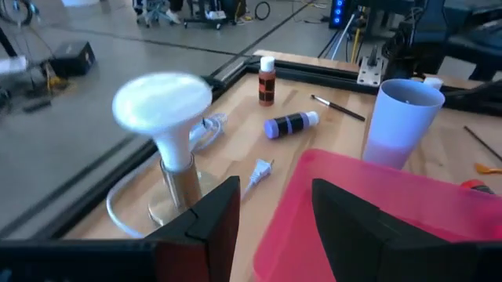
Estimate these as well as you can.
What is the forward (approach-axis) distance from the jaw tips to the white ball-topped lamp in centimetres? Format: JSON Answer: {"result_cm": 13.3}
how far forward along the tool axis is the pink tray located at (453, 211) relative to the finger tips
[centimetres] Format: JSON Answer: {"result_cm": 15.8}
Gripper-frame vertical error to the white ball-topped lamp in centimetres? Format: JSON Use signs: + is up. Answer: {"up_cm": 1.3}
Q: lateral offset of the pink tray from the end effector's fingertips. [centimetres] Format: JSON Positive means right. Answer: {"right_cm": 22.8}
For the next grasp on the white ball-topped lamp, shift left or shift right? Format: JSON Answer: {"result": "left"}
For the hand to aim right at the pink tray, up or down according to its camera? Format: JSON Answer: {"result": "down"}
